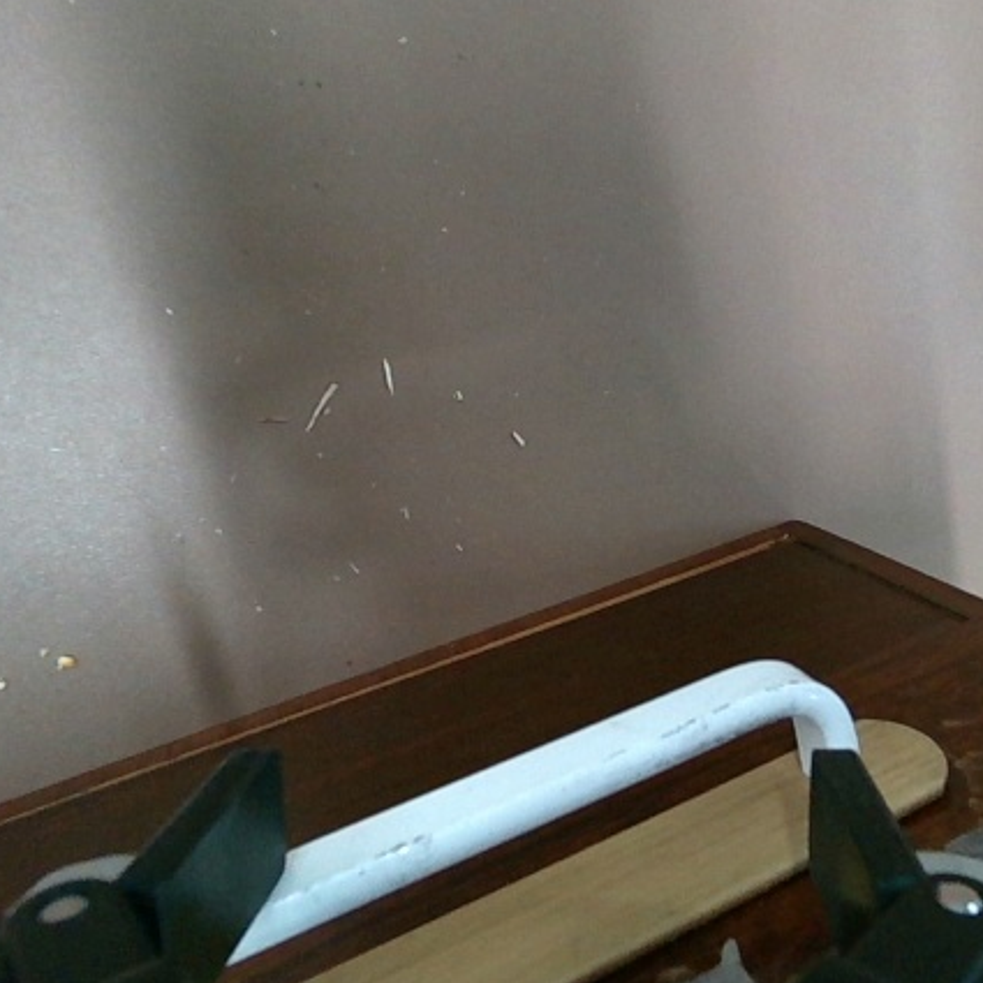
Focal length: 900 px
Sideways distance, fingertips to the white handle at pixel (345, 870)? In cm, please.
=> 3.2 to the left
Tell me the up/down offset of the white handle relative to the end effector's line of sight in the wrist image. In cm, please.
=> 0.5 down
